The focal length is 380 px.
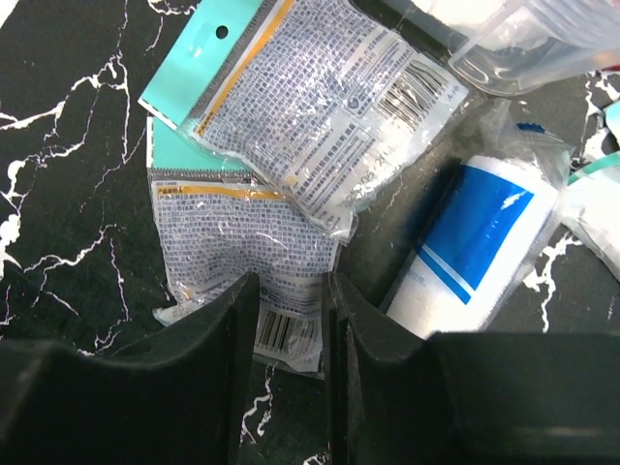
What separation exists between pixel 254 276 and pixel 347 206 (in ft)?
0.135

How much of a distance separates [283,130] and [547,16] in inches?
3.18

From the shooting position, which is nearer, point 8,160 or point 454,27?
point 454,27

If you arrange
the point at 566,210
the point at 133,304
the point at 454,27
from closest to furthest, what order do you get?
1. the point at 454,27
2. the point at 566,210
3. the point at 133,304

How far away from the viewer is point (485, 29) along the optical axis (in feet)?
0.385

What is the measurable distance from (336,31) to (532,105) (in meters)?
0.077

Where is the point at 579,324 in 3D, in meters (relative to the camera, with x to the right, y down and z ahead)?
(0.111, 0.036, 0.155)

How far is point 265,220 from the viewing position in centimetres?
14.1

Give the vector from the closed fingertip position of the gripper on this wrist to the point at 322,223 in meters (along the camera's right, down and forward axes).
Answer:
(0.012, -0.021, -0.009)

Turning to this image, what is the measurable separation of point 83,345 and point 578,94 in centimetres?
22.7

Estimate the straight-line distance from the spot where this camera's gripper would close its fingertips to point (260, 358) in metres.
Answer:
0.038

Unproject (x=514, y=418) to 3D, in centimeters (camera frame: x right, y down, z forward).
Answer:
(1.6, 1.5, 3.0)

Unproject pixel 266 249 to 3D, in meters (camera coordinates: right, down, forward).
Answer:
(-0.016, 0.005, 0.141)

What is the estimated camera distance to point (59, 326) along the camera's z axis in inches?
6.66

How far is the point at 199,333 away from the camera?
83mm

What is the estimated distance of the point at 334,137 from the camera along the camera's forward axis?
13.2cm

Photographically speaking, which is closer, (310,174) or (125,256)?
(310,174)

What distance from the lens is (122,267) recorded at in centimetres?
16.2

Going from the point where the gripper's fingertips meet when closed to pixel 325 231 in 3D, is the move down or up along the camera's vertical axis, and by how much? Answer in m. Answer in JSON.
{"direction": "up", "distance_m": 0.019}

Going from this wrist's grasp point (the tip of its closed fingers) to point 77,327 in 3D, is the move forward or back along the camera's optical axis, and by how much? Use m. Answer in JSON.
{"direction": "forward", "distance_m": 0.019}

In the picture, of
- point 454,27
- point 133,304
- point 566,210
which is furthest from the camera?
point 133,304

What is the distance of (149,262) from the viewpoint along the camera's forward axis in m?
0.160

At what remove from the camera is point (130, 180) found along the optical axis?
0.154 meters

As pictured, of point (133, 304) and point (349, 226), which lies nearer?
point (349, 226)

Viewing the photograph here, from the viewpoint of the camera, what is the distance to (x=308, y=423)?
0.172 metres

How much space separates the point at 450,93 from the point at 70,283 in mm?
172

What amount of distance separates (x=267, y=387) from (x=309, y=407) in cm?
2.1
